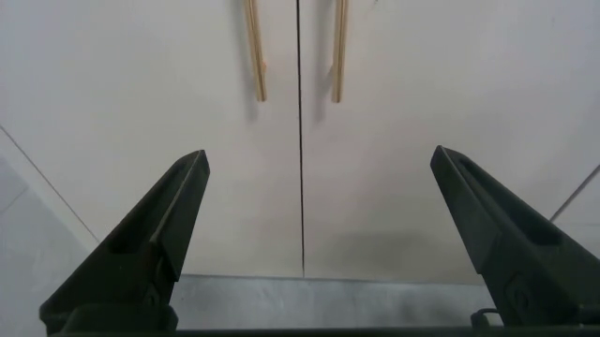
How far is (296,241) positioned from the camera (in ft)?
1.781

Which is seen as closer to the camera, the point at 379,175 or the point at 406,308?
the point at 379,175

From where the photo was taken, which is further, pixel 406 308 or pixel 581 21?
pixel 406 308

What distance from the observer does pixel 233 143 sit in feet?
1.233

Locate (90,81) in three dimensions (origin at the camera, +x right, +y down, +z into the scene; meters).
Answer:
(-0.215, -0.094, 0.316)

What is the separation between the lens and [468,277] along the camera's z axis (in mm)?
639

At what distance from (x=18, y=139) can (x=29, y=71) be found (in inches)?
4.70

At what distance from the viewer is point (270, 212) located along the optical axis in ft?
1.579

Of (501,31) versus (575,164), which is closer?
(501,31)

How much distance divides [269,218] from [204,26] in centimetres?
30.3

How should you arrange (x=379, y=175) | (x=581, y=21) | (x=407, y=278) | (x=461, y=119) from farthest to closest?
(x=407, y=278) > (x=379, y=175) > (x=461, y=119) > (x=581, y=21)

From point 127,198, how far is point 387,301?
0.628m

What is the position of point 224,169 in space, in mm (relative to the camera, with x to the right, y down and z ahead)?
(-97, -3, 411)

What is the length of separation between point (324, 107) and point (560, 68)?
0.239 metres

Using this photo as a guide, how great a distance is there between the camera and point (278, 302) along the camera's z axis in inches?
29.95

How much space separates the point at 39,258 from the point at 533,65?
722 millimetres

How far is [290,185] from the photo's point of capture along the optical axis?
432mm

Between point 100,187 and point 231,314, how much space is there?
0.464 m

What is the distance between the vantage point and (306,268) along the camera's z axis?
62.0 centimetres

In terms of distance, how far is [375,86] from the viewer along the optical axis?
316mm

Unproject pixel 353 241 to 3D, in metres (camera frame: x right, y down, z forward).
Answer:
(0.103, 0.126, 0.543)

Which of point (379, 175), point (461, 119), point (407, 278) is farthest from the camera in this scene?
point (407, 278)

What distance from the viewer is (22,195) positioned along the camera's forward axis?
17.82 inches
